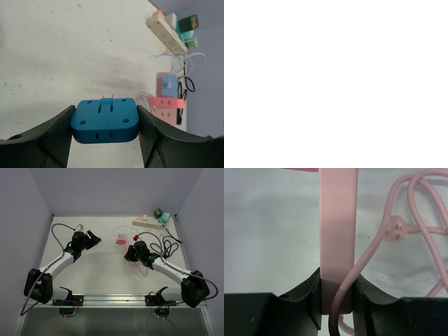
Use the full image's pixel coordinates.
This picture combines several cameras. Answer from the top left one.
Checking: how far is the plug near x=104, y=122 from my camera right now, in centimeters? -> Approximately 11.6 centimeters
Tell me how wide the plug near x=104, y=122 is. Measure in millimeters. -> Approximately 61 millimeters
